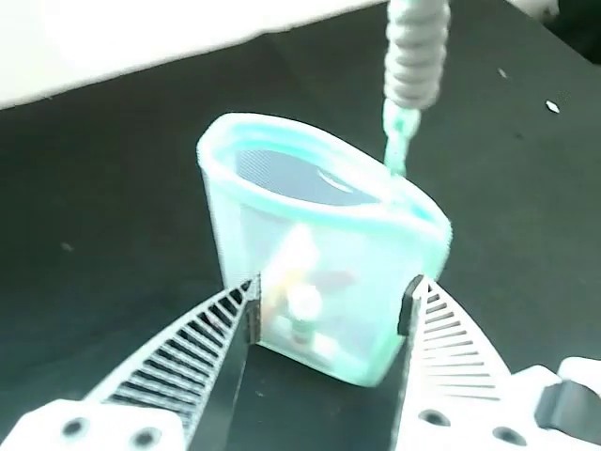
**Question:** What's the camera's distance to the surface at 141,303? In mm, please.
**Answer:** 341

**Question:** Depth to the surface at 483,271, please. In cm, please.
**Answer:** 40.4

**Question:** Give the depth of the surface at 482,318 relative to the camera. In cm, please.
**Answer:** 38.5

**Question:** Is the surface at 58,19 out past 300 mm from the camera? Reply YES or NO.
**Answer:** YES

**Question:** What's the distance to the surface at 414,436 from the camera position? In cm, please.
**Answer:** 7.2

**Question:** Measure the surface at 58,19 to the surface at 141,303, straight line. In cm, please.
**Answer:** 31.0

